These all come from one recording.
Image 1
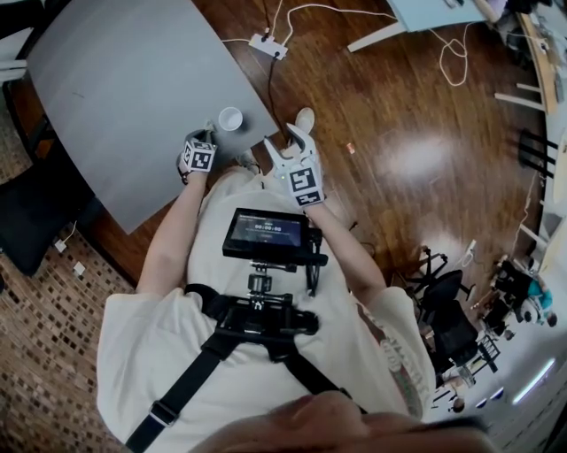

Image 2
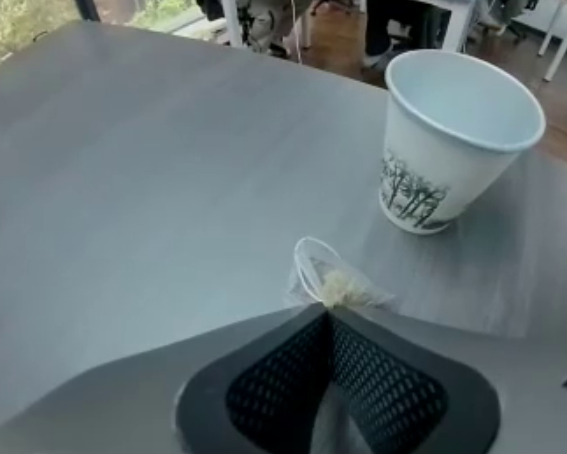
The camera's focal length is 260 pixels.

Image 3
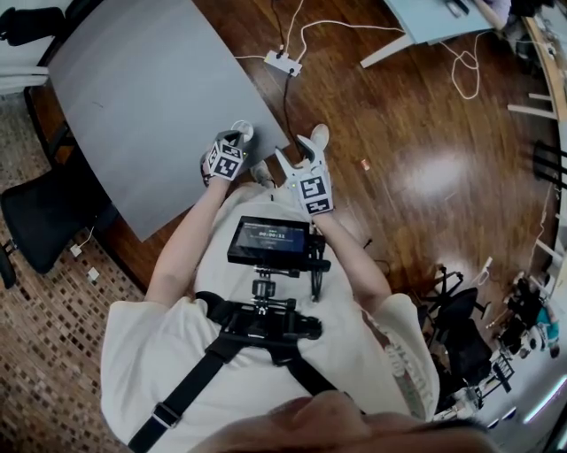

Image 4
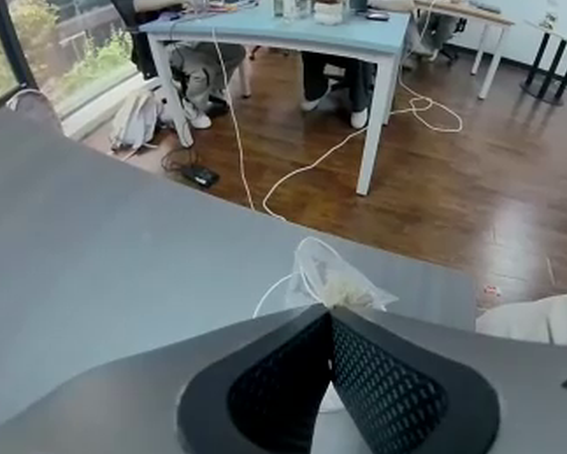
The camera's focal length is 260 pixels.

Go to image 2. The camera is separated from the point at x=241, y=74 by 10.7 in.
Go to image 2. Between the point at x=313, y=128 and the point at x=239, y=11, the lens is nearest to the point at x=313, y=128.
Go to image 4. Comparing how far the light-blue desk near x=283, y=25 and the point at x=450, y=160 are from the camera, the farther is the point at x=450, y=160.
